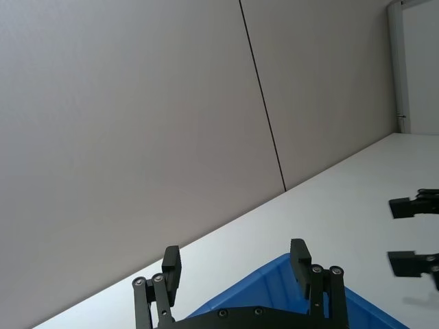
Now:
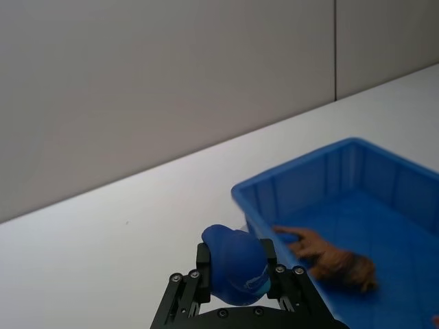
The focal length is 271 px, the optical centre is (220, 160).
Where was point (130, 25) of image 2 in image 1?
[76, 158]
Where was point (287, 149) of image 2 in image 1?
[240, 256]
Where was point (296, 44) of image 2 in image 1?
[238, 150]
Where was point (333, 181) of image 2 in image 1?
[276, 300]
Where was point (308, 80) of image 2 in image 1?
[255, 178]
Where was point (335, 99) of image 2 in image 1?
[285, 190]
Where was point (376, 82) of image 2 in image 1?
[320, 168]
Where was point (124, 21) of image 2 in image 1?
[69, 156]
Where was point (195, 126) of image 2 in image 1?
[149, 239]
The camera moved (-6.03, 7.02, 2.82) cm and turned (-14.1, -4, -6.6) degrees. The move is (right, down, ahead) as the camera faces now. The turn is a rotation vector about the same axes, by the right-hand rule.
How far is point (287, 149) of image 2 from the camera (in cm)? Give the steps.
In image 1: (240, 256)
Lens distortion: small
With the camera's turn undone = (240, 256) rotated by (14.1, 4, 6.6) degrees = (251, 189)
Parallax in y = 189 - 149 = 40 px
Pixels from centre = 189 - 160 = 29 px
Depth = (focal length * move down - pixels from centre * move ahead) / parallax = (271 * 7.02 - 29 * 2.82) / 40 = (1902.42 - 81.78) / 40 = 1820.64 / 40 = 45.5 cm
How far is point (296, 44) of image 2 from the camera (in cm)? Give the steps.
In image 1: (238, 150)
Lens distortion: small
With the camera's turn undone = (238, 150) rotated by (14.1, 4, 6.6) degrees = (263, 84)
Parallax in y = 84 - 44 = 40 px
Pixels from centre = 84 - 160 = -76 px
Depth = (focal length * move down - pixels from centre * move ahead) / parallax = (271 * 7.02 - (-76) * 2.82) / 40 = (1902.42 - (-214.32)) / 40 = 2116.74 / 40 = 52.9 cm
